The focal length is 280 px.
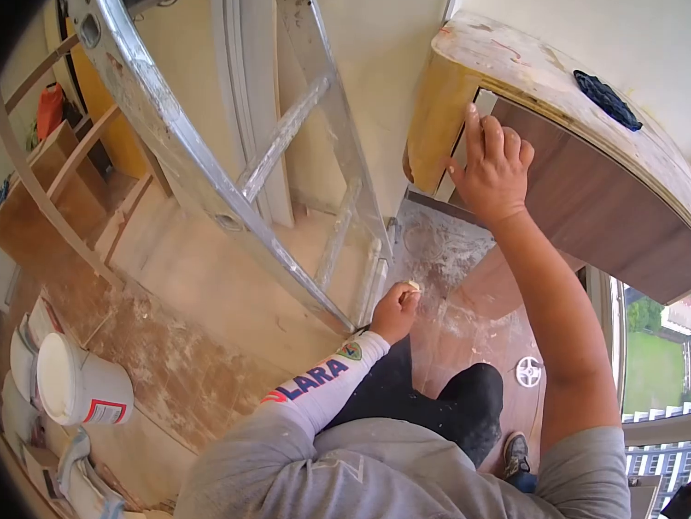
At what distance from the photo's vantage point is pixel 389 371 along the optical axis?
1.770 feet

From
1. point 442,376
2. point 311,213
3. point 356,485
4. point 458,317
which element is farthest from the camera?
point 311,213

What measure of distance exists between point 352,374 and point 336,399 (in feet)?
0.18

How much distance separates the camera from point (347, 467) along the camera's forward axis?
0.742ft

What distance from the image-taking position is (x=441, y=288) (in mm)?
1004

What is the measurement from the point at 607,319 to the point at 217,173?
4.099ft

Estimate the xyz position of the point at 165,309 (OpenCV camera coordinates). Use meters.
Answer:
(-0.723, 0.187, 0.941)

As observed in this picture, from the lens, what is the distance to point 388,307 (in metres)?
0.52

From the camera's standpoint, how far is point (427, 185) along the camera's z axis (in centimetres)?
45.9

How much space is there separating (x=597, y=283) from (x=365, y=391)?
3.507ft

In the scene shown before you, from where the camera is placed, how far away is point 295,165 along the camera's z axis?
0.99 m

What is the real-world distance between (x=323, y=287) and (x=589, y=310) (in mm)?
448

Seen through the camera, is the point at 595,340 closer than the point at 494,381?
Yes

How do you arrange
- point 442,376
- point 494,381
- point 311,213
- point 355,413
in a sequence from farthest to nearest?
point 311,213 > point 442,376 > point 494,381 > point 355,413

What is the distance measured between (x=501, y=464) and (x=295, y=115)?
113.5 cm

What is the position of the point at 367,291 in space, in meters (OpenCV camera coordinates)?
(0.063, 0.093, 0.812)

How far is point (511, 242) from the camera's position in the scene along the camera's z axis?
0.31 meters

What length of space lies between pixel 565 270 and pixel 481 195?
0.14 m

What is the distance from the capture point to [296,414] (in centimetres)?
35.4

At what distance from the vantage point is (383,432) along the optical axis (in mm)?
363

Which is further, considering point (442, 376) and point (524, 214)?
point (442, 376)

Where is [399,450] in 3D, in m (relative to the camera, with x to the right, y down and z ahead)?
(0.062, 0.251, 0.304)

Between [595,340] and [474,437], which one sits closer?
[595,340]
